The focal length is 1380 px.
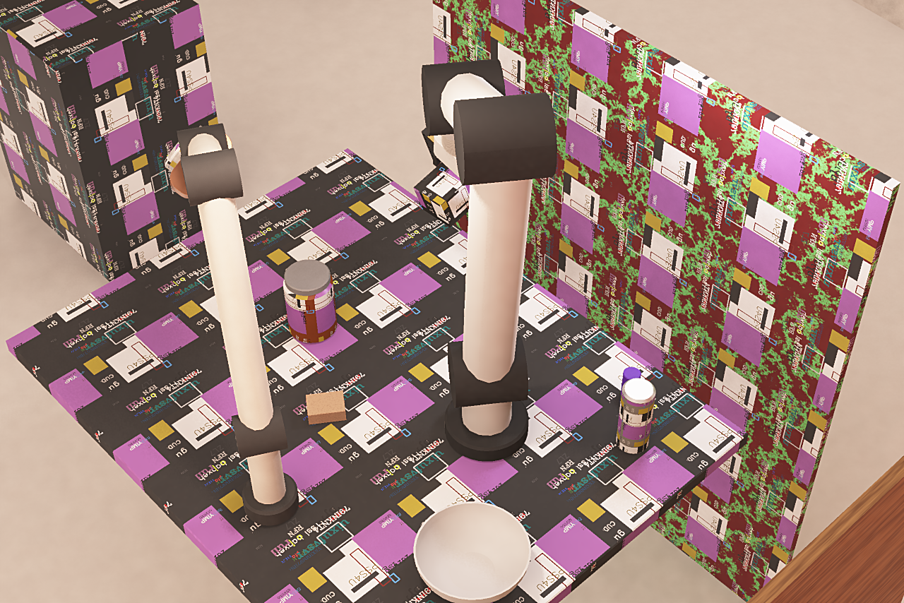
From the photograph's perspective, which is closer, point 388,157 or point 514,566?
point 514,566

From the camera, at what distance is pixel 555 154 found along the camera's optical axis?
167.9 cm

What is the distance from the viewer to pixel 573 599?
303.0cm

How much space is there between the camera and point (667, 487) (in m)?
2.20

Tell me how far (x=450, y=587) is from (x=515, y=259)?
53.0 cm

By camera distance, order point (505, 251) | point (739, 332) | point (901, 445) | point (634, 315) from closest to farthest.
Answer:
point (505, 251), point (739, 332), point (634, 315), point (901, 445)

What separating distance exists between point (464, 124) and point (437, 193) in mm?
660

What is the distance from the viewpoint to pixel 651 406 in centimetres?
217.4

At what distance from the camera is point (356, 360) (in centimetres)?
240.2

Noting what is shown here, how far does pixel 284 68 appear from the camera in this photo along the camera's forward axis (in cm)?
444.6

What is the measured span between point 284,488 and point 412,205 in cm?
74.4

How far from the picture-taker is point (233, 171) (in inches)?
71.90

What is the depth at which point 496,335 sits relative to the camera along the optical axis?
2022 millimetres

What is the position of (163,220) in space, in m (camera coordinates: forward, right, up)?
(3.766, -0.790, 0.221)

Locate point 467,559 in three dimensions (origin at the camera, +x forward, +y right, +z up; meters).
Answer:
(2.103, 0.023, -0.395)

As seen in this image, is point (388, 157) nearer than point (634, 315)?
No

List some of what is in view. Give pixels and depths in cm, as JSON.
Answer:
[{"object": "bowl", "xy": [472, 552], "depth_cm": 211.2}, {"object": "can", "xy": [635, 415], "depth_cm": 217.7}]

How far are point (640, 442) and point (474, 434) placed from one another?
0.882 ft
